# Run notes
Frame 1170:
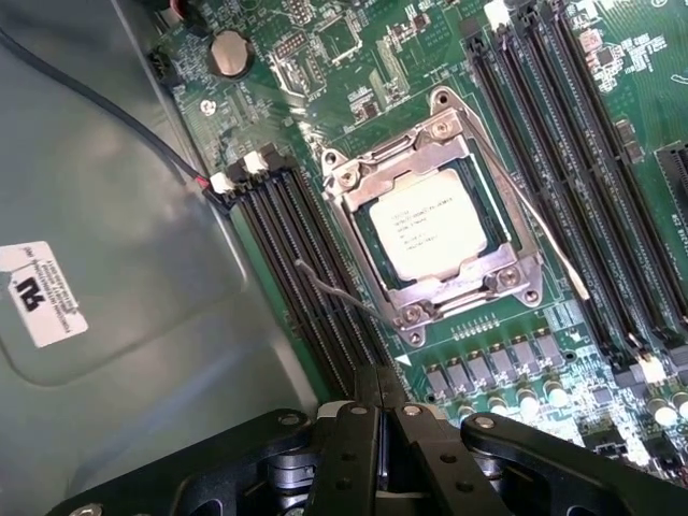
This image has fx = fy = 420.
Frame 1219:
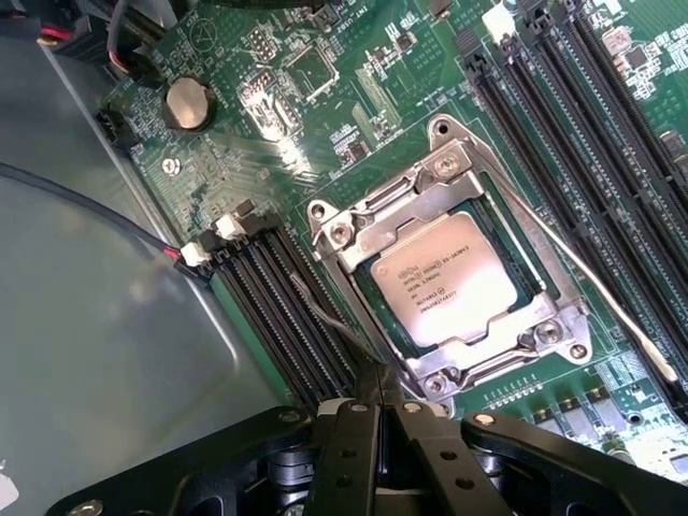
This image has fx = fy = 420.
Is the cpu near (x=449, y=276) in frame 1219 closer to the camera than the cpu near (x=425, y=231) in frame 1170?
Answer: yes
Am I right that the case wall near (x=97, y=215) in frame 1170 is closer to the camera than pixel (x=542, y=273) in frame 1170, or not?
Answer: yes
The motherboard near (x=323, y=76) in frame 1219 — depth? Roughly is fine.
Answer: 6 in
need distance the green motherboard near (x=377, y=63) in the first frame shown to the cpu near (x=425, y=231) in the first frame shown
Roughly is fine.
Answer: 3 in
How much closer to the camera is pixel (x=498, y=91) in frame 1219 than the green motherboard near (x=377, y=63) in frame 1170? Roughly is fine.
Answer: 2 in
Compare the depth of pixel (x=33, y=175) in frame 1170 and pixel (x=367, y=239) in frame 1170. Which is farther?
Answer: pixel (x=367, y=239) in frame 1170
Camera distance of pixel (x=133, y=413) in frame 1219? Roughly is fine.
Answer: 5 in
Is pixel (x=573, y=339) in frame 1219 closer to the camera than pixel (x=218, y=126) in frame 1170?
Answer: yes
